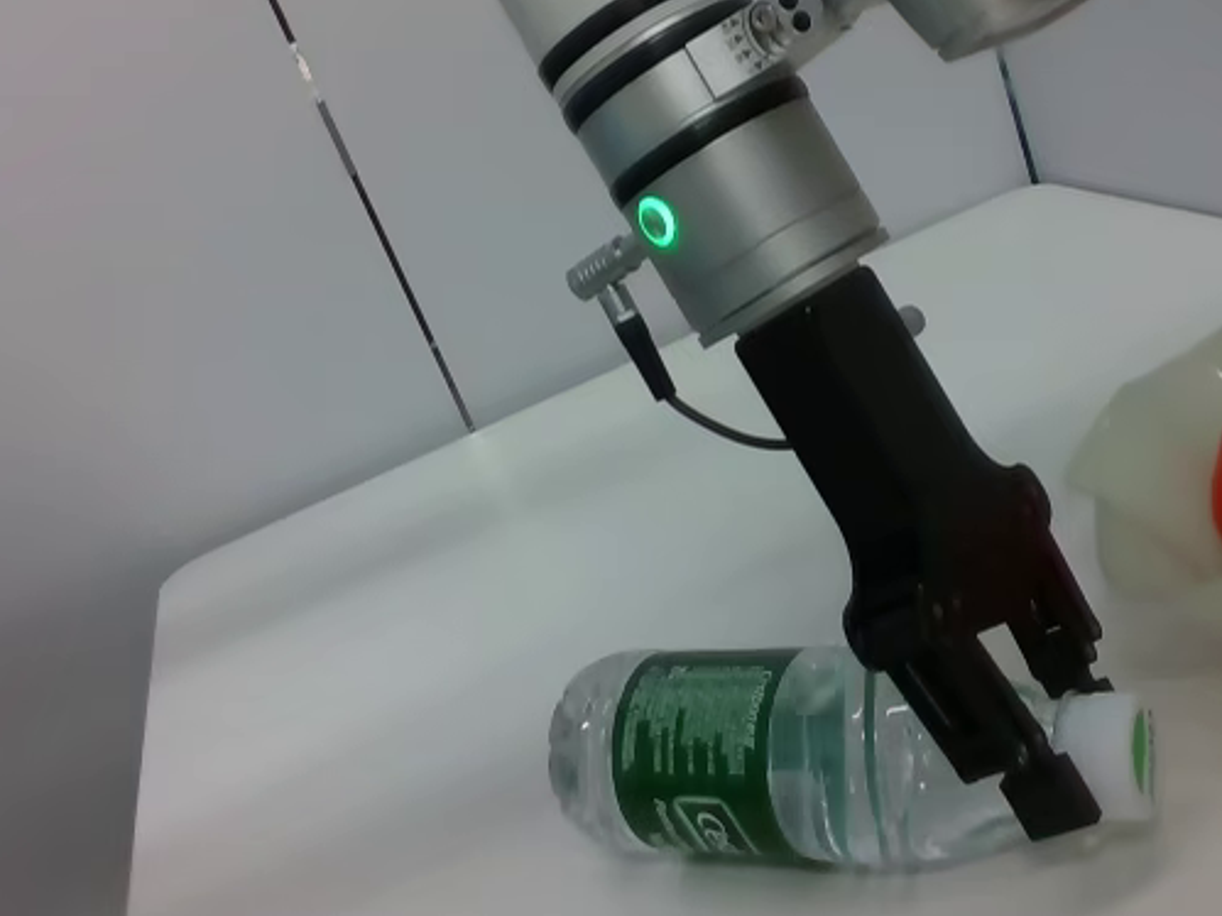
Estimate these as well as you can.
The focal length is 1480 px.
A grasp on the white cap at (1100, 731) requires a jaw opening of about 22 mm.
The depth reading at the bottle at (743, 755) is 409 mm.
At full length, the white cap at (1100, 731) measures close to 32 mm.
